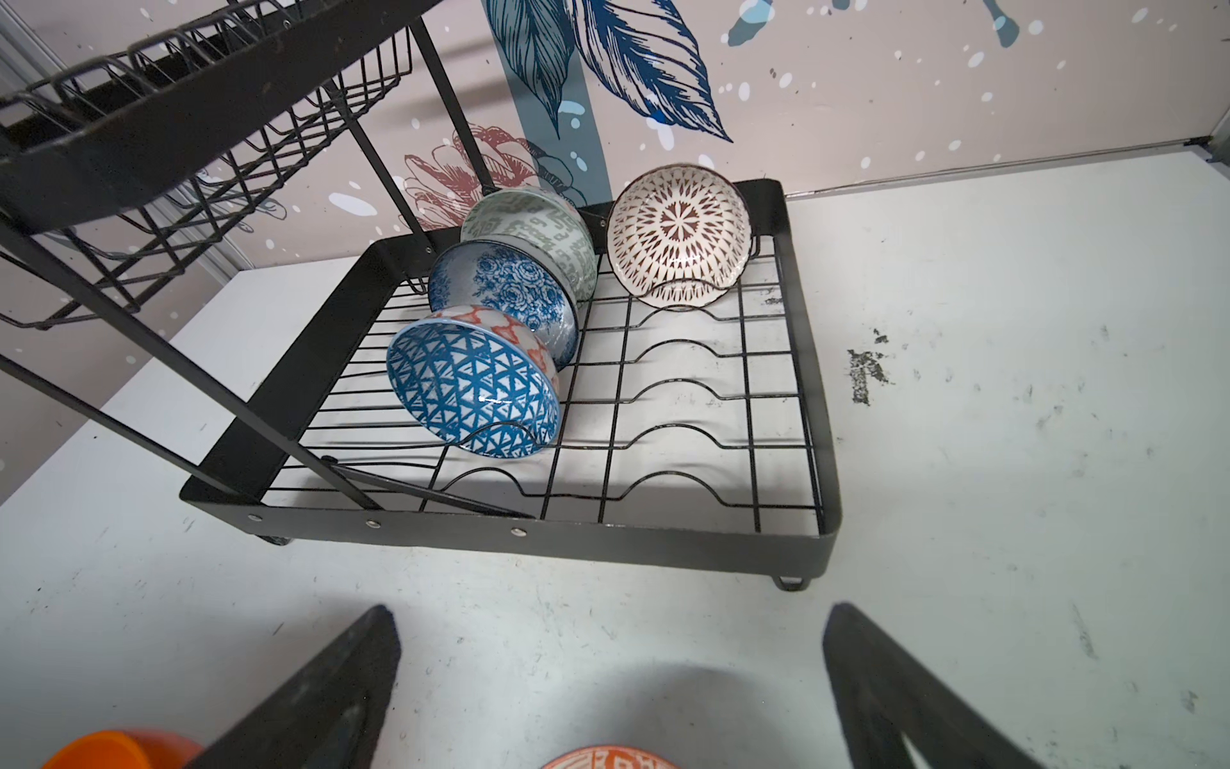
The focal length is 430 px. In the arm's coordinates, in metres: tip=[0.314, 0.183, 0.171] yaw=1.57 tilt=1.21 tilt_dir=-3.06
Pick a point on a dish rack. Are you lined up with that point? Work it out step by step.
Dish rack: pixel (685, 471)
Going straight down, the gripper lands at: (679, 720)
Error right in the picture ≈ 0.020 m
Error up in the picture ≈ 0.120 m
Picture right, in the arm's axes = (cos(yaw), sin(yaw)) = (cos(1.57), sin(1.57)) = (0.001, 1.000)
Picture up, in the arm's axes = (-sin(yaw), cos(yaw)) = (-1.000, 0.001)
Move = error right × picture right + error up × picture up = 0.020 × (0.001, 1.000) + 0.120 × (-1.000, 0.001) = (-0.120, 0.020) m
Goal = tip + move = (0.314, 0.183) + (-0.120, 0.020) = (0.194, 0.203) m
Distance to move = √((-0.120)² + 0.020²) = 0.122 m
Lined up (within 0.02 m)? 0.122 ≥ 0.02, so no
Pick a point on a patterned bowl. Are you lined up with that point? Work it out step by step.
Patterned bowl: pixel (471, 370)
Going straight down, the gripper lands at: (679, 720)
Error right in the picture ≈ -0.121 m
Error up in the picture ≈ 0.189 m
Picture right, in the arm's axes = (cos(yaw), sin(yaw)) = (cos(1.57), sin(1.57)) = (0.001, 1.000)
Picture up, in the arm's axes = (-sin(yaw), cos(yaw)) = (-1.000, 0.001)
Move = error right × picture right + error up × picture up = -0.121 × (0.001, 1.000) + 0.189 × (-1.000, 0.001) = (-0.189, -0.121) m
Goal = tip + move = (0.314, 0.183) + (-0.189, -0.121) = (0.125, 0.062) m
Distance to move = √((-0.189)² + (-0.121)²) = 0.224 m
Lined up (within 0.02 m)? 0.224 ≥ 0.02, so no
